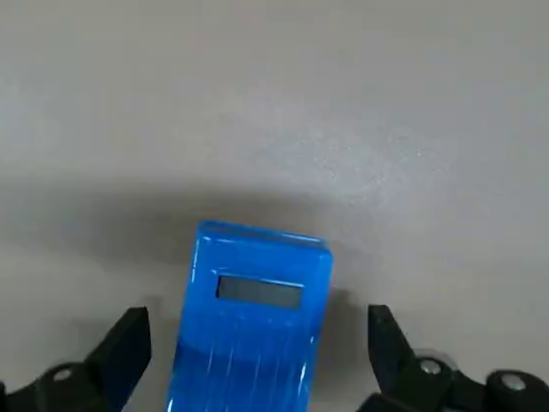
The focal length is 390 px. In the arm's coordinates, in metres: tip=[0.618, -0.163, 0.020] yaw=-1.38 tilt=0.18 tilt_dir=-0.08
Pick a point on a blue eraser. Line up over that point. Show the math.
Blue eraser: pixel (252, 309)
Going straight down, the gripper lands at: (262, 310)
Offset right in the picture ~ -0.003 m
Offset up in the picture ~ 0.006 m
Picture right, in the arm's axes = (cos(yaw), sin(yaw)) = (cos(-1.38), sin(-1.38)) = (0.190, -0.982)
Picture up, in the arm's axes = (-sin(yaw), cos(yaw)) = (0.982, 0.190)
Move = offset right * picture right + offset up * picture up = -0.003 * (0.190, -0.982) + 0.006 * (0.982, 0.190) = (0.005, 0.004) m
Goal = tip + move = (0.618, -0.163) + (0.005, 0.004) = (0.623, -0.159) m
Distance to move = sqrt(0.005**2 + 0.004**2) = 0.006 m
Lined up already (within 0.02 m)? 0.006 < 0.02, so yes
